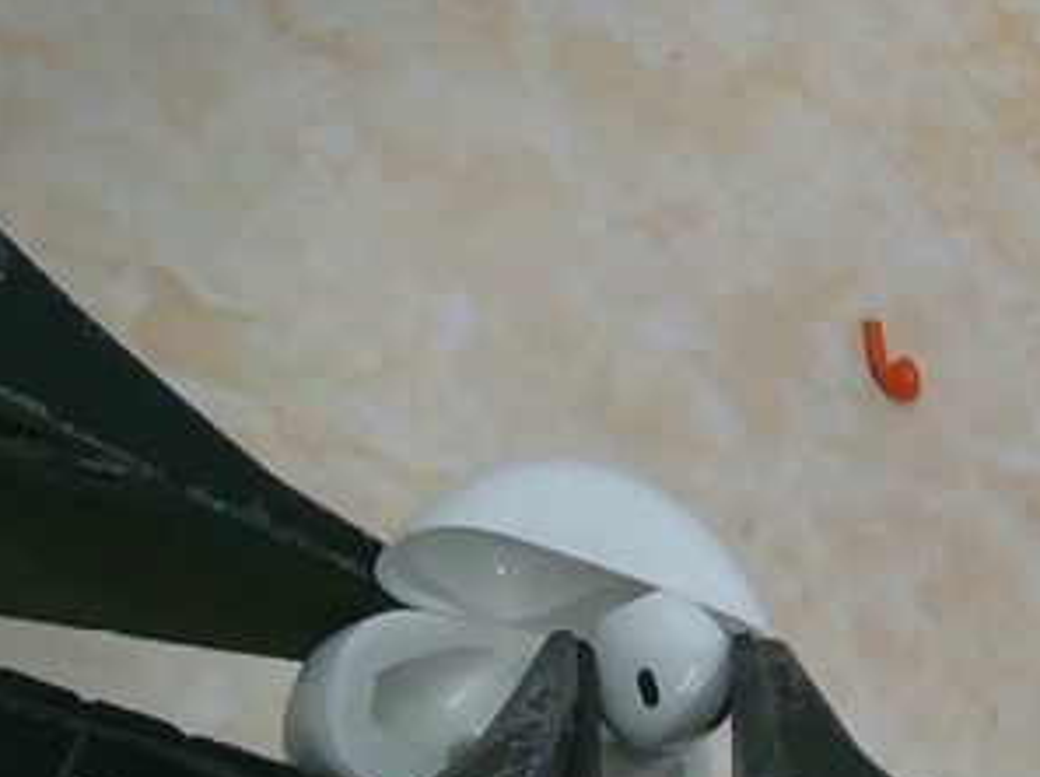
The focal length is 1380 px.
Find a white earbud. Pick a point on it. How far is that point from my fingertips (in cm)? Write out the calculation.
Where the fingertips would meet: at (683, 660), depth: about 14.9 cm
White earbud: at (660, 652), depth: about 14.0 cm
Ahead = object depth - fingertip depth = 14.0 - 14.9 = -0.9 cm
Right of the fingertips: about -0.2 cm
Down from the fingertips: about -0.2 cm
Distance = sqrt(ahead^2 + right^2 + down^2) = sqrt((-0.9)^2 + (-0.2)^2 + (-0.2)^2) = 0.9 cm
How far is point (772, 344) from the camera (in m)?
0.47
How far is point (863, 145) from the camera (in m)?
0.53
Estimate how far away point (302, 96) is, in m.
0.41
